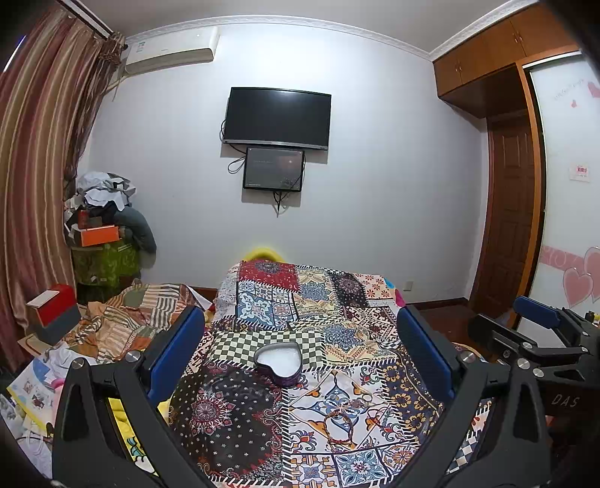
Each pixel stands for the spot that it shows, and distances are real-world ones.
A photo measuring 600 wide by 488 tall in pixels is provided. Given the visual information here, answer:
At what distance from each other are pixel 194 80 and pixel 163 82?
30.1cm

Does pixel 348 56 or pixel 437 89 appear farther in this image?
pixel 437 89

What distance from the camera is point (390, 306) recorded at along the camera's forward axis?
88.8cm

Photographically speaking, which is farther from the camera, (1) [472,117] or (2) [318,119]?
(1) [472,117]

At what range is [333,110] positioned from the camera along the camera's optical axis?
1.508 m

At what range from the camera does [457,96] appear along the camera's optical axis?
1.409 meters

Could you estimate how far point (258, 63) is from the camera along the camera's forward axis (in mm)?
1362

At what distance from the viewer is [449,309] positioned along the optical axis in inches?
76.20

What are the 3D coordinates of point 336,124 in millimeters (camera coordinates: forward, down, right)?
(1532, -858, 267)

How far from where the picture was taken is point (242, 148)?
148.9 cm

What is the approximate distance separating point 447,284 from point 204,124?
2.581 meters

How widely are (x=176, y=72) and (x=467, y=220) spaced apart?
294.4 cm

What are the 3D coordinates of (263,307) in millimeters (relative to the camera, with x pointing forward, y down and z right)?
(748, 222, -126)

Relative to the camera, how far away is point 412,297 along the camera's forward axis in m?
1.928

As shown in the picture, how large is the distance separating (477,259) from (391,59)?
2.125 metres

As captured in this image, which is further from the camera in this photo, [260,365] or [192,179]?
[192,179]

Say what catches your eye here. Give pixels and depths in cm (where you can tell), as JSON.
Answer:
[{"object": "patchwork cloth", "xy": [338, 300], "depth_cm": 85.9}, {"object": "red box", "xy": [53, 304]}, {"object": "thin ring", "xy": [366, 397]}, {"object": "braided bracelet", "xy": [339, 428]}, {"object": "orange box", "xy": [99, 235]}, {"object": "purple heart-shaped box", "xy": [278, 362], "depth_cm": 41.7}]

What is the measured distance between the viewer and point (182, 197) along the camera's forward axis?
1.494 meters
